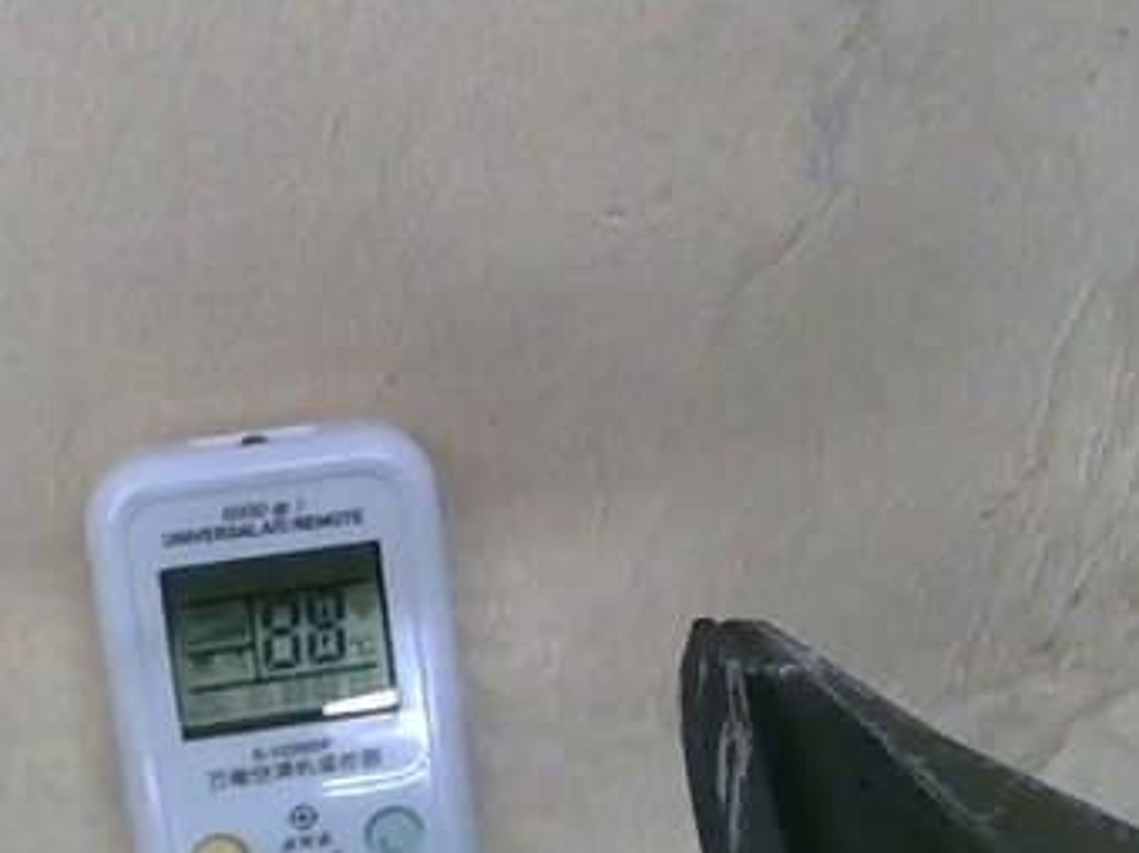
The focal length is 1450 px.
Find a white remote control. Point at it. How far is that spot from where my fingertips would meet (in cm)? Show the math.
Where the fingertips would meet: at (320, 650), depth ≈ 14.8 cm
White remote control: at (263, 532), depth ≈ 20.0 cm
Ahead = object depth − fingertip depth = 20.0 − 14.8 = 5.2 cm
Right of the fingertips ≈ -1.1 cm
Down from the fingertips ≈ -0.8 cm
Straight-line distance = √(ahead² + right² + down²) = √(5.2² + (-1.1)² + (-0.8)²) = 5.4 cm
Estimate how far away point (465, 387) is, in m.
0.22
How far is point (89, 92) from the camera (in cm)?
20.8
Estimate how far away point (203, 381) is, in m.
0.22
